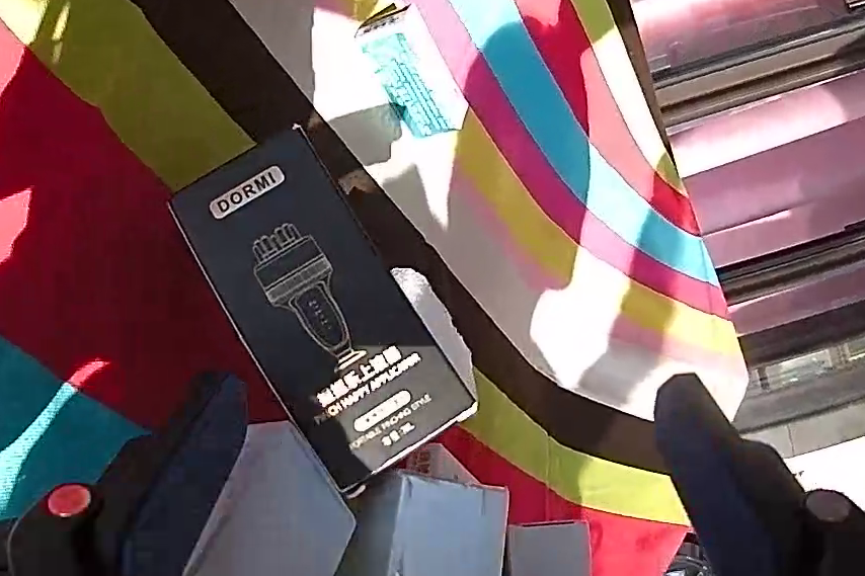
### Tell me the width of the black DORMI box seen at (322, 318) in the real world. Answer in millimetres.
35mm

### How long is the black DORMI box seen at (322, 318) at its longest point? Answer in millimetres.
75mm

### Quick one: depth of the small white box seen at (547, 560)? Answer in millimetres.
246mm

